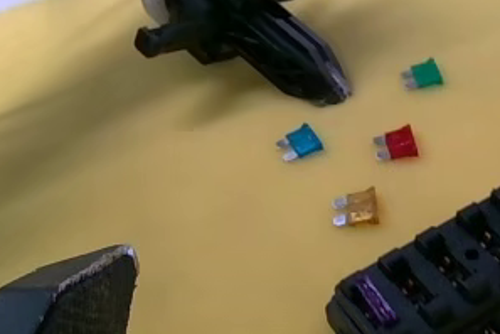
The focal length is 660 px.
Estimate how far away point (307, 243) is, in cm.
26.2
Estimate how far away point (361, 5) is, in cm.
36.7
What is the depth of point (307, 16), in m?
0.37
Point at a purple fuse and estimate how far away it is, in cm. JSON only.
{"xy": [381, 309], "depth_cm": 20.3}
